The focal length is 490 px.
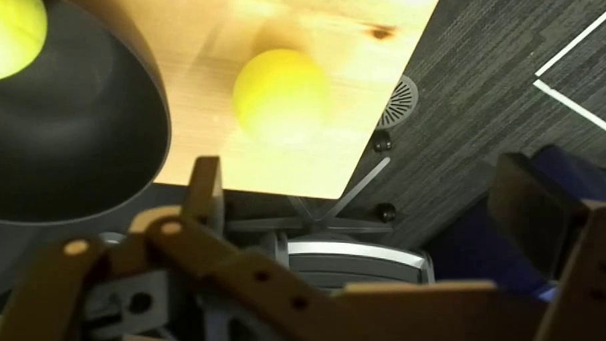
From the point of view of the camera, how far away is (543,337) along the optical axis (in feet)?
0.24

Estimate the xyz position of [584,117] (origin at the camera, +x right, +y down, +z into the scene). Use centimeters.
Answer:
(77.9, -14.8, 139.0)

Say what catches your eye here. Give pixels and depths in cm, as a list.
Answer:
- black bowl [29, 146]: 31.5 cm
- smooth yellow ball [281, 96]: 29.0 cm
- grey bracket [121, 297]: 9.9 cm

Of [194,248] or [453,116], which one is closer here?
[194,248]

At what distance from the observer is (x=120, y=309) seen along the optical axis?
0.10 meters

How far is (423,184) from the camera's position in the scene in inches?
59.77

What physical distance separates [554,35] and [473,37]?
19.9 centimetres

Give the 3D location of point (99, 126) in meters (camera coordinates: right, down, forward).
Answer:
(-0.135, -0.030, 0.321)

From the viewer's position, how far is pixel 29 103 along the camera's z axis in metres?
0.31

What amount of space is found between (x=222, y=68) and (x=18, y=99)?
134mm

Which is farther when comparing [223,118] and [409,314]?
[223,118]

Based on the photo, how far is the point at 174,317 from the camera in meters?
0.11

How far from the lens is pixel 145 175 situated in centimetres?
28.8

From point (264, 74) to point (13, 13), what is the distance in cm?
13.5

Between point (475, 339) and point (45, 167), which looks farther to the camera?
point (45, 167)

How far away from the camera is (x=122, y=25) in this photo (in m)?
0.24

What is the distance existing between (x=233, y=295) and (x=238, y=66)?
0.25 metres

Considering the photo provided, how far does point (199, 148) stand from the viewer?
14.18 inches
